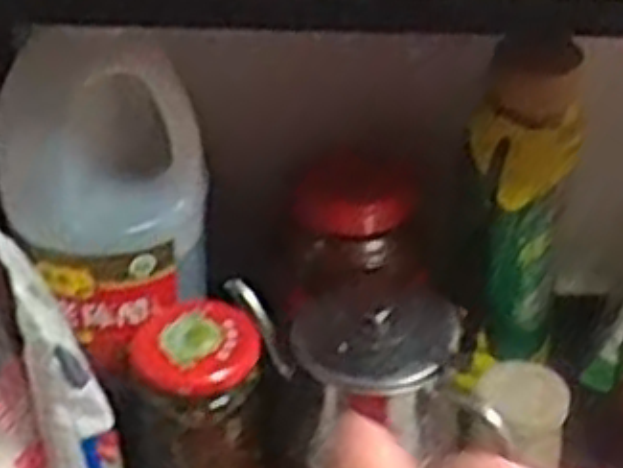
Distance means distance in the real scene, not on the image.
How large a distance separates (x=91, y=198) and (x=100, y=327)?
0.281 feet

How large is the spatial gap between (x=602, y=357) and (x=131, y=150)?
1.233ft

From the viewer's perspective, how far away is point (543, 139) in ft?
2.310

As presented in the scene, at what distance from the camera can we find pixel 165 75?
0.648 meters

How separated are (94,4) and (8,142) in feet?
0.450

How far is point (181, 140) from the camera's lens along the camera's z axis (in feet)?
2.215

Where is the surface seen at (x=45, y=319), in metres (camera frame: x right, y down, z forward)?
(-0.137, 0.044, 0.619)

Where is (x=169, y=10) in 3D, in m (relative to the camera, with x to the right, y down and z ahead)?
(-0.065, -0.103, 0.558)

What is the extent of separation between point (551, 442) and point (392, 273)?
13.9 cm

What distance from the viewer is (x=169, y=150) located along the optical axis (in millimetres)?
676

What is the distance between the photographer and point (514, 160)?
2.330 ft

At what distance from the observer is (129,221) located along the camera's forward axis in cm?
68.4

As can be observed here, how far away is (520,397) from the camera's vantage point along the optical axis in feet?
2.374

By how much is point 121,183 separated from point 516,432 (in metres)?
0.277

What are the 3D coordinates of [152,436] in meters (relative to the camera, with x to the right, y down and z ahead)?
(-0.092, 0.117, 0.695)

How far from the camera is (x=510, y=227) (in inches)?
28.35

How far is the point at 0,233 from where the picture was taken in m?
0.681

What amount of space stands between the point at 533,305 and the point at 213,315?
239 millimetres
